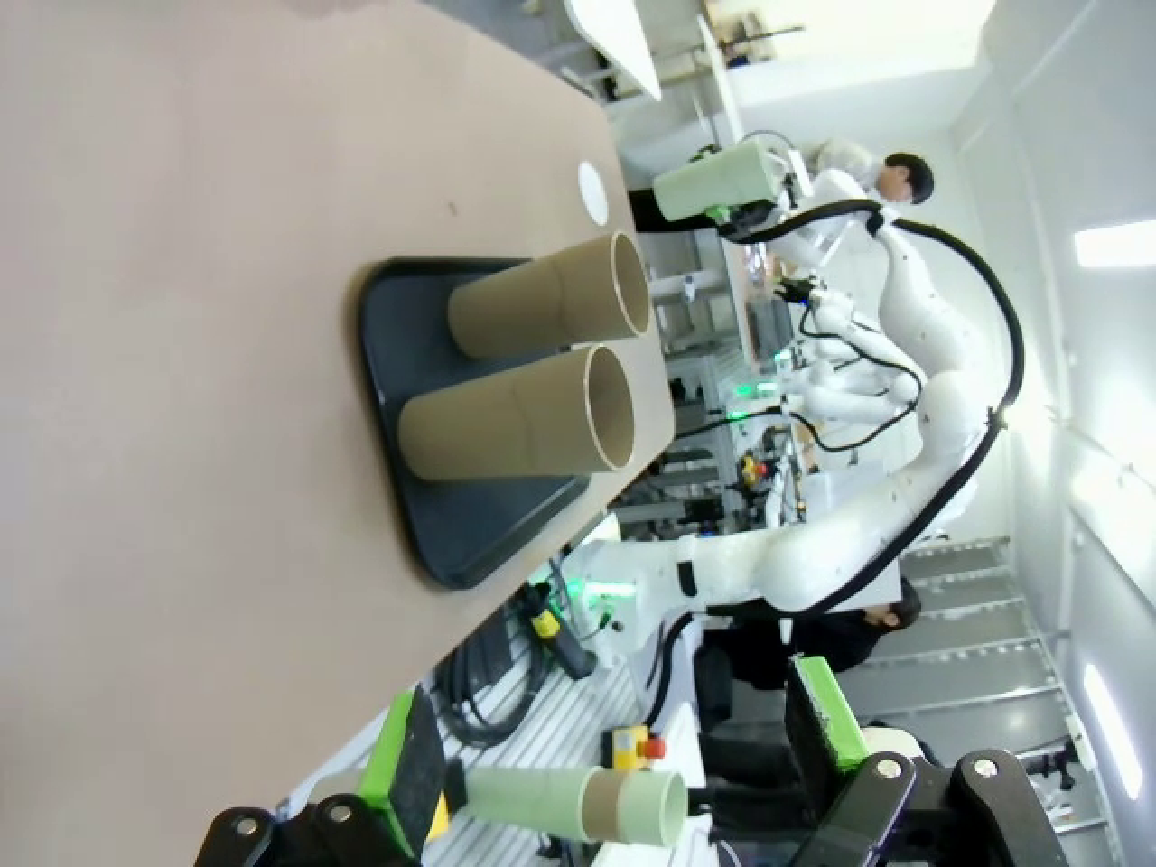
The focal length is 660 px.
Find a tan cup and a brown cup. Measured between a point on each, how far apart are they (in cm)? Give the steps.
Tan cup: at (515, 419), depth ≈ 41.9 cm
Brown cup: at (542, 297), depth ≈ 49.8 cm
Difference in the image plane ≈ 9.9 cm
Depth difference = 49.8 - 41.9 = 7.9 cm
Distance = √(difference in the image plane² + depth difference²) = √(9.9² + 7.9²) = 12.7 cm
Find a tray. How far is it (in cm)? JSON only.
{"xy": [409, 362], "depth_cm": 49.6}
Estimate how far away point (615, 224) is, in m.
0.99
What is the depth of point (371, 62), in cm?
48.0
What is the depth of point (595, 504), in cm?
78.0
